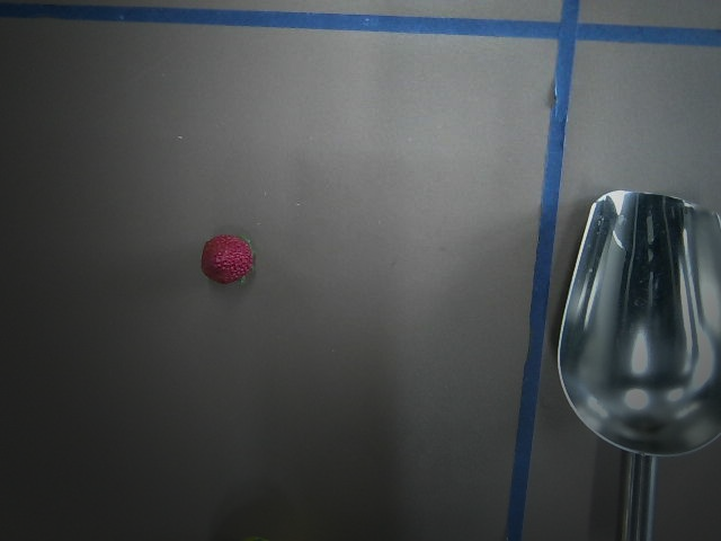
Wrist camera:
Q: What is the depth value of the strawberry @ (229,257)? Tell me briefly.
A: 32.3 cm.
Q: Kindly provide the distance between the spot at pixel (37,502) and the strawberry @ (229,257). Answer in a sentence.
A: I get 23.2 cm.
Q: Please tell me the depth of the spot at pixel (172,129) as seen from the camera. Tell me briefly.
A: Roughly 34.4 cm from the viewpoint.
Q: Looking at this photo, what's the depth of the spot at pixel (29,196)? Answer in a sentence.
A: The spot at pixel (29,196) sits about 35.7 cm away.
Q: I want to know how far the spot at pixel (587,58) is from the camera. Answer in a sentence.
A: It's 31.4 cm away.
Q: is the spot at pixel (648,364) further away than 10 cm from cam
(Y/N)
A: Y
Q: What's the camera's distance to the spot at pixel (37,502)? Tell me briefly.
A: Looks like 36.8 cm.
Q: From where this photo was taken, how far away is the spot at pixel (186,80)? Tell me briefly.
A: Looks like 34.1 cm.
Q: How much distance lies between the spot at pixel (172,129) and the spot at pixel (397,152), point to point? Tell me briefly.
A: Somewhere around 14.9 cm.
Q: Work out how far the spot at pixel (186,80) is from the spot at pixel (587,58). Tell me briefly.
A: 25.3 cm
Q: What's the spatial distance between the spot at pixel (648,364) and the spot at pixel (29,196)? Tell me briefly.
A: 41.0 cm or so.
